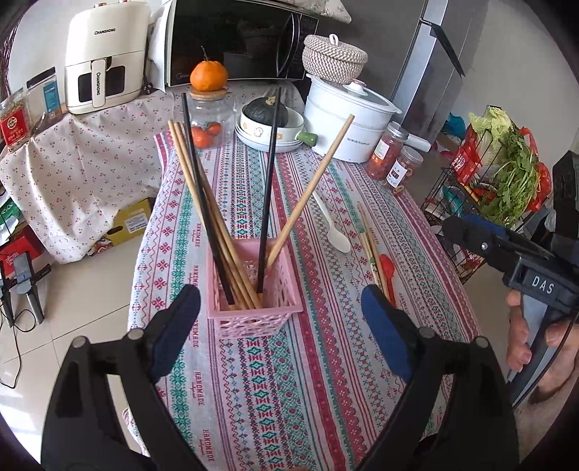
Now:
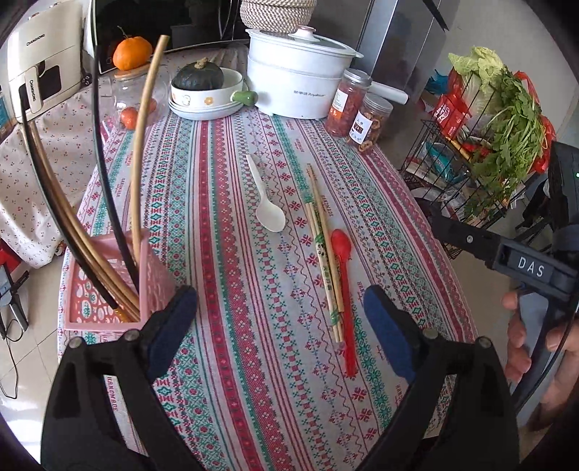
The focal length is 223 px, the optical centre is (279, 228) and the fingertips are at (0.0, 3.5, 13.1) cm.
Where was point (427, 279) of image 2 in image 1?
[445, 294]
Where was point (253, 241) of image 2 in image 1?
[326, 259]
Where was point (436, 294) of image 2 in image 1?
[452, 305]
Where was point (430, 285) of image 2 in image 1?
[447, 298]
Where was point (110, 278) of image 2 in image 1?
[241, 277]
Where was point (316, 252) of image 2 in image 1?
[371, 270]
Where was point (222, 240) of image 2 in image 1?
[303, 256]
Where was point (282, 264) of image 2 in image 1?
[348, 277]
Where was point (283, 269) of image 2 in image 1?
[349, 281]
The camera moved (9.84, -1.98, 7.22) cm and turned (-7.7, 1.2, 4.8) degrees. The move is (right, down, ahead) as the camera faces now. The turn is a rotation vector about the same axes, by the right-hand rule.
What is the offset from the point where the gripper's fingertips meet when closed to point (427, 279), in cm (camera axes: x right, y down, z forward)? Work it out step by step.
In image 1: (445, 294)
Lens distortion: too large to triangulate
Depth by eye ~ 26.6 cm
Right of the camera ~ 21.6 cm
Down from the camera ~ 7.5 cm
From the fingertips = (right, down, depth) - fingertips = (21.6, 7.5, 26.6) - (0.0, 3.5, 13.1) = (21.6, 4.0, 13.5) cm
If I closed now, would that point be between the fingertips? no
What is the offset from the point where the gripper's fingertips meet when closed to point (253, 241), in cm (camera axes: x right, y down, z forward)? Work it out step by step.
In image 1: (326, 259)
Lens distortion: small
With the camera's turn undone = (326, 259) rotated by (7.7, -1.2, -4.8) degrees = (322, 225)
Parallax in x = 322 - 253 = 69 px
Pixels from centre = 322 - 279 = 43 px
Depth = (focal length * move right - pixels from centre * move ahead) / parallax = (223 * 9.84 - 43 * 7.22) / 69 = (2194.32 - 310.46) / 69 = 1883.86 / 69 = 27.3 cm
Right of the camera = (x - centre x) * depth / focal length = (253 - 279) * 27.3 / 223 = -3.2 cm
Down from the camera = (y - centre y) * depth / focal length = (241 - 228) * 27.3 / 223 = 1.6 cm
From the fingertips = (right, down, depth) - fingertips = (-3.2, 1.6, 27.3) - (0.0, 3.5, 13.1) = (-3.2, -1.9, 14.2) cm
If I closed now, would that point be between the fingertips? no
